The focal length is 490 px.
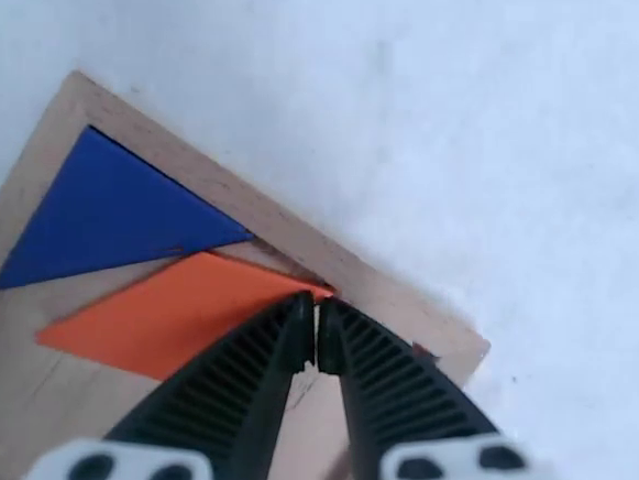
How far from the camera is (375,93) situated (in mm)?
123

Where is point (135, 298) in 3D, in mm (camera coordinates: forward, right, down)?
(131, -47, 15)

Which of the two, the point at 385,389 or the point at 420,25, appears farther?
the point at 420,25

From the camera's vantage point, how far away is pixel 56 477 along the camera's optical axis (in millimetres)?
72

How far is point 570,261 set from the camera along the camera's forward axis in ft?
0.421

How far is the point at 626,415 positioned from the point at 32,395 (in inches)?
6.32

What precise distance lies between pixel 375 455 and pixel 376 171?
7.0 cm

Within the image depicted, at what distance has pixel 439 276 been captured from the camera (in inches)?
5.08

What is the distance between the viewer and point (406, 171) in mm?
126

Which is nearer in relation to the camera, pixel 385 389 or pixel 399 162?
pixel 385 389

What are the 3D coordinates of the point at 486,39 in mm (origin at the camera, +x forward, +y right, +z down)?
(121, 41, -50)

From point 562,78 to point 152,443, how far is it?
121 mm

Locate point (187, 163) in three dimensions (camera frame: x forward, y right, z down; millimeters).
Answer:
(123, -32, -19)

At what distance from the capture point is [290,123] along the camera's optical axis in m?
0.124

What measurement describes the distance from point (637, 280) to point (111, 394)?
14.3cm

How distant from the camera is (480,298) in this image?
0.130 meters

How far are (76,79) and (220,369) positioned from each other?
77 mm

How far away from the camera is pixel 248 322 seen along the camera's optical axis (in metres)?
0.113

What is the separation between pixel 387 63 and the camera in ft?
0.400

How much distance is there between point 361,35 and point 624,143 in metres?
0.072

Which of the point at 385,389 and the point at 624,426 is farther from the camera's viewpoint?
the point at 624,426
